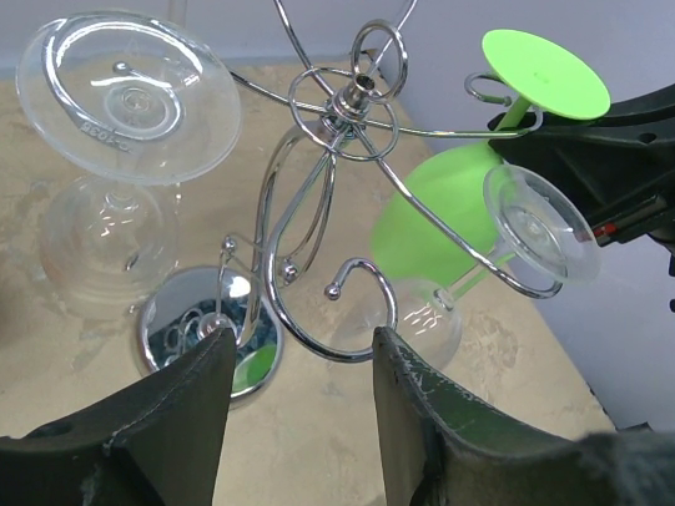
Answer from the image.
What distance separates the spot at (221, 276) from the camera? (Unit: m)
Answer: 0.495
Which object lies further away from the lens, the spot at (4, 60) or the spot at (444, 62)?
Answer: spot at (444, 62)
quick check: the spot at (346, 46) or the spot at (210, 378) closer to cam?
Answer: spot at (210, 378)
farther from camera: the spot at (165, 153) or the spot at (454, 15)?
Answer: spot at (454, 15)
